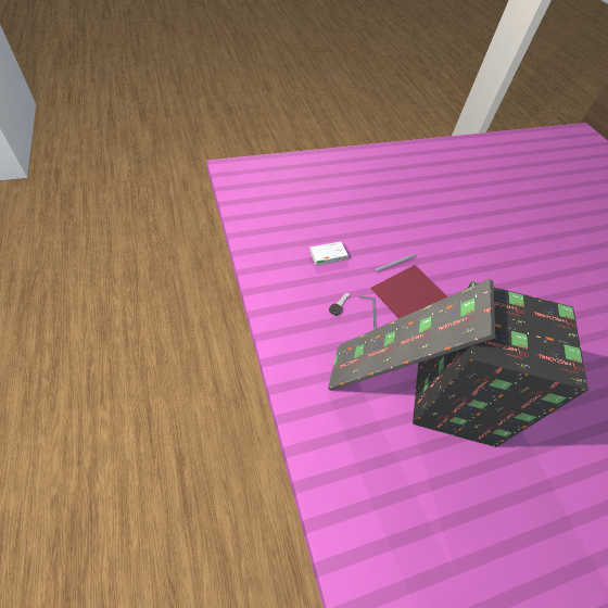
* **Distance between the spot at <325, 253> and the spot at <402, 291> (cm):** 13.5
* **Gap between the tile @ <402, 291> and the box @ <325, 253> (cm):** 6.5
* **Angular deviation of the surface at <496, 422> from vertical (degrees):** 0
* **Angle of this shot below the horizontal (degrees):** 54
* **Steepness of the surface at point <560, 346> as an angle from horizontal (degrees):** 0
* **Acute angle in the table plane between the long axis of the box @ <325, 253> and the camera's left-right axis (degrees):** 18
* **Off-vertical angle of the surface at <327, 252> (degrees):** 89
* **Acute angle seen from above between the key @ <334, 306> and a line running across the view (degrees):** 56
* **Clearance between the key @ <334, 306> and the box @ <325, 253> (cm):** 6.4
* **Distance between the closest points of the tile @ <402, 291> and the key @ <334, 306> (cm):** 3.8
